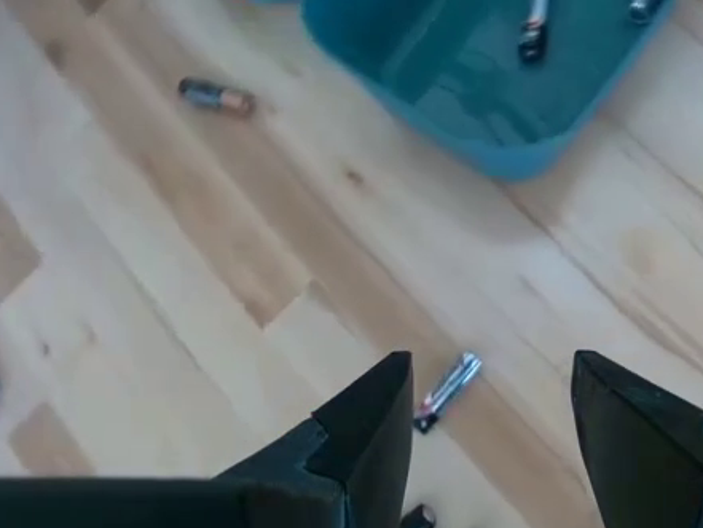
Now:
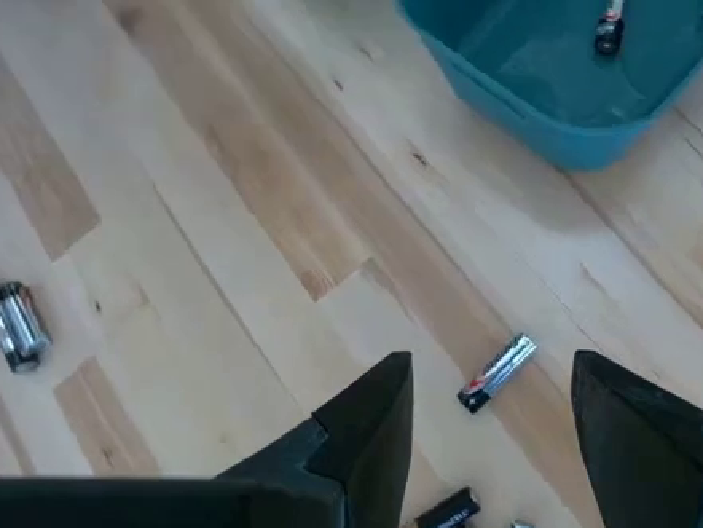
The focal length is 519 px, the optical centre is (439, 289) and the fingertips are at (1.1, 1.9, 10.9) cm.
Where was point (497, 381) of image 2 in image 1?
[446, 401]
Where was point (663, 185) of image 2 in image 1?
[596, 189]
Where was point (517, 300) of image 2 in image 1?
[461, 317]
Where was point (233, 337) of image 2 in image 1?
[183, 370]
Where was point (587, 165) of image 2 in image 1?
[519, 176]
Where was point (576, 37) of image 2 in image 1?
[501, 45]
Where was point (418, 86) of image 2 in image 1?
[349, 105]
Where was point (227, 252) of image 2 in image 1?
[170, 284]
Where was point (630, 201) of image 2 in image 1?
[564, 208]
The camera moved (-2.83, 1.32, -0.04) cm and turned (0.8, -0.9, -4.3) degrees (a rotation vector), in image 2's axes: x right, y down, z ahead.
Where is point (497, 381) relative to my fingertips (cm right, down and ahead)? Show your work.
In image 1: (446, 401)
Lens distortion: small
Corrected for the turn = (446, 401) rotated by (-0.8, 0.9, 4.3) degrees = (445, 409)
Parallax in x = 445 − 497 = -52 px
Pixels from centre = 445 − 439 = 6 px
Depth = (focal length × move right − pixels from centre × move ahead) / parallax = (519 × (-2.83) − 6 × (-0.04)) / (-52) = (-1468.77 − (-0.24)) / (-52) = -1468.53 / (-52) = 28.2 cm
Right of the camera = (x − centre x) × depth / focal length = (497 − 439) × 28.2 / 519 = 3.2 cm
Down from the camera = (y − centre y) × depth / focal length = (381 − 289) × 28.2 / 519 = 5.0 cm
From the fingertips = (right, down, depth) − fingertips = (3.2, 5.0, 28.2) − (1.1, 1.9, 10.9) = (2.1, 3.1, 17.3) cm
Is that point where the fingertips would close? no
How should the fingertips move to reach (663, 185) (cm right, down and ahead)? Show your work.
In image 1: (596, 189)
Lens distortion: small
Corrected for the turn = (596, 189) rotated by (-0.8, 0.9, 4.3) degrees = (611, 208)
Parallax in x = 611 − 663 = -52 px
Pixels from centre = 611 − 439 = 172 px
Depth = (focal length × move right − pixels from centre × move ahead) / parallax = (519 × (-2.83) − 172 × (-0.04)) / (-52) = (-1468.77 − (-6.88)) / (-52) = -1461.89 / (-52) = 28.1 cm
Right of the camera = (x − centre x) × depth / focal length = (663 − 439) × 28.1 / 519 = 12.1 cm
Down from the camera = (y − centre y) × depth / focal length = (185 − 289) × 28.1 / 519 = -5.6 cm
From the fingertips = (right, down, depth) − fingertips = (12.1, -5.6, 28.1) − (1.1, 1.9, 10.9) = (11.0, -7.5, 17.2) cm
Is that point where the fingertips would close? no
